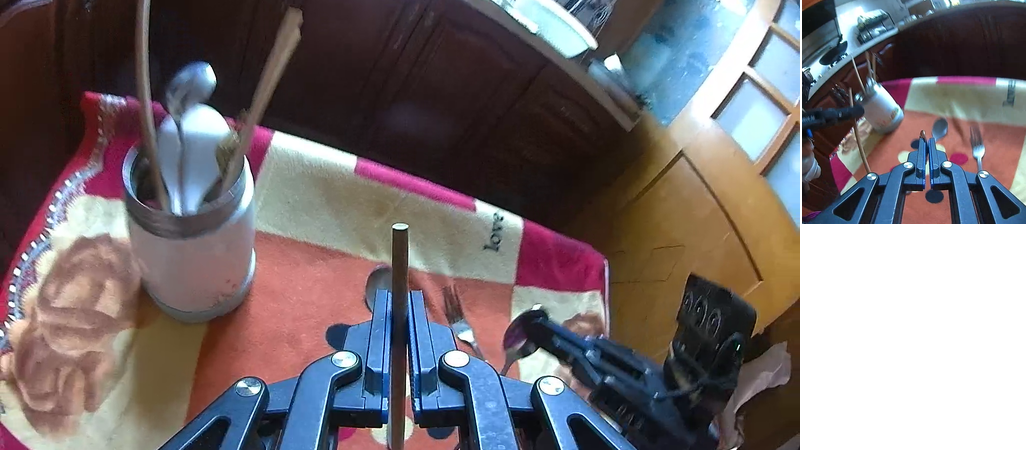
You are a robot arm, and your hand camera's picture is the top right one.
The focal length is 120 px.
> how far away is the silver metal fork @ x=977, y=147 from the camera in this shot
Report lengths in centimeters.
19.9 cm.
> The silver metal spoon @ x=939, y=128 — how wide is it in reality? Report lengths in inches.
1.7 in.
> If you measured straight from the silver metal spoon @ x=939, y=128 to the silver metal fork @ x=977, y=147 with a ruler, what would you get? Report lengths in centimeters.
9.9 cm.
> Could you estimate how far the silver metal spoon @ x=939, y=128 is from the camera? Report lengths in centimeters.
26.6 cm.
